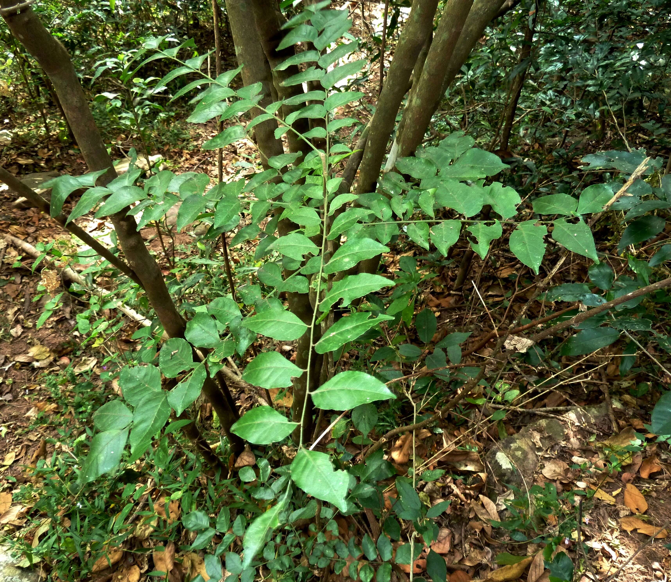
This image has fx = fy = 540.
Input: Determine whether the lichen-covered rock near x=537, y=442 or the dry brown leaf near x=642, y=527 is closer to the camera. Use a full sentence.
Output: Of the two, the lichen-covered rock near x=537, y=442 and the dry brown leaf near x=642, y=527, the one nearest the camera is the dry brown leaf.
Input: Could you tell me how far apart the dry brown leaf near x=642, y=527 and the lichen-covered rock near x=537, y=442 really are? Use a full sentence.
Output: The direct distance between the dry brown leaf near x=642, y=527 and the lichen-covered rock near x=537, y=442 works out to 28.1 centimeters.
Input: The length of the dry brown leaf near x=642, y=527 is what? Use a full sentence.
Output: The maximum extent of the dry brown leaf near x=642, y=527 is roughly 10.8 centimeters.
